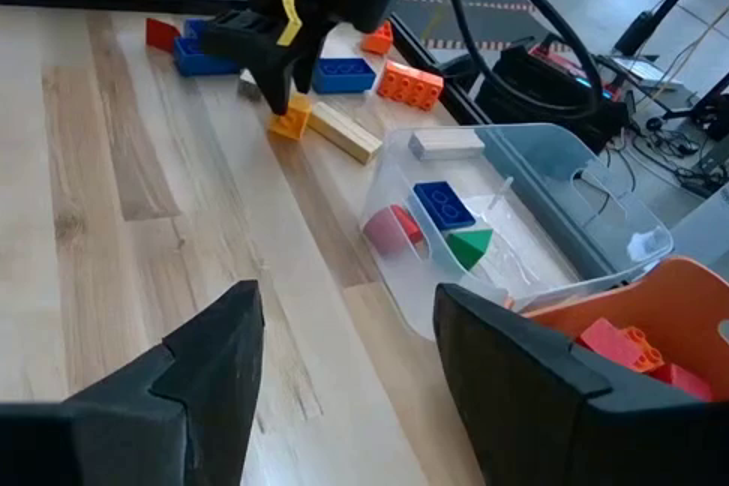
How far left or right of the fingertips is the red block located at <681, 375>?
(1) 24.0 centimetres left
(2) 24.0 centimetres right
(2)
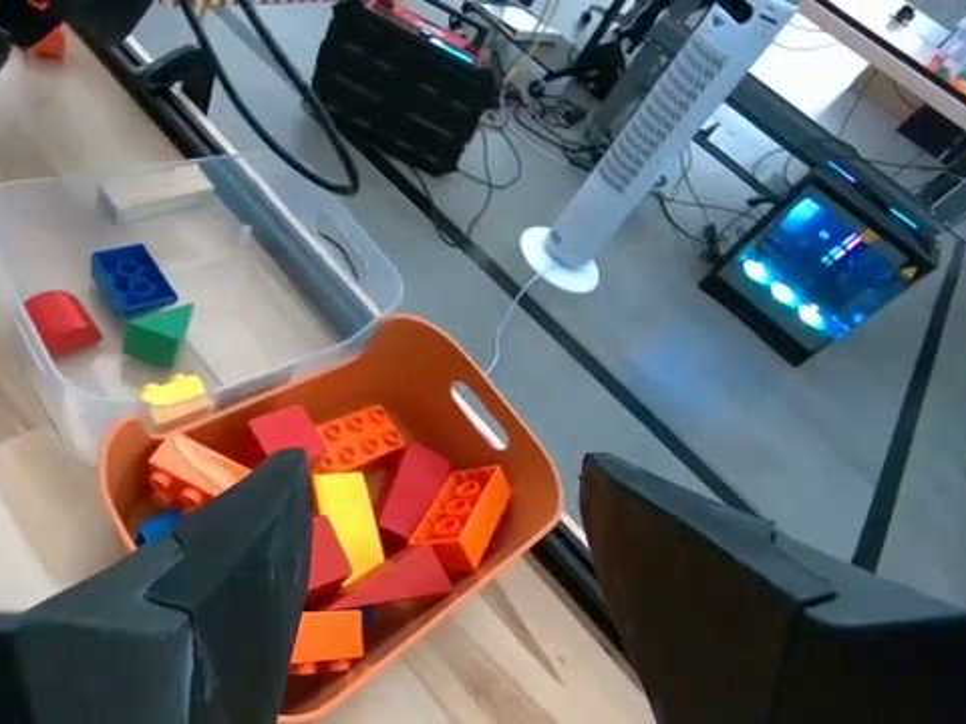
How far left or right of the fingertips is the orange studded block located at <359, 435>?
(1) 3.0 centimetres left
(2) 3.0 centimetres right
(1)
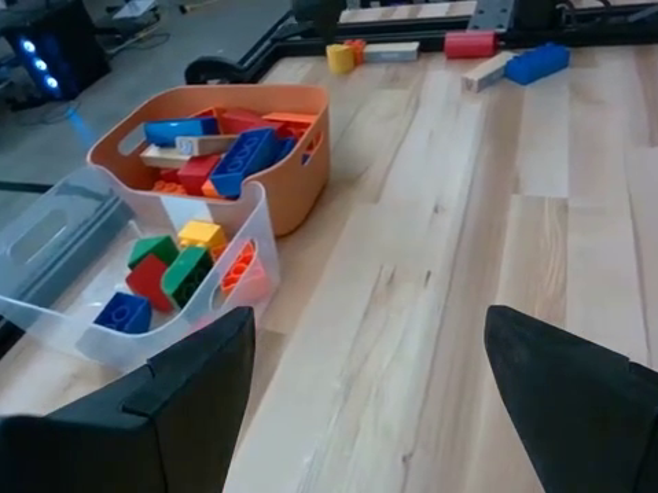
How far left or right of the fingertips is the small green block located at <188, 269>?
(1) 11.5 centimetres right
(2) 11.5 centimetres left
(2)
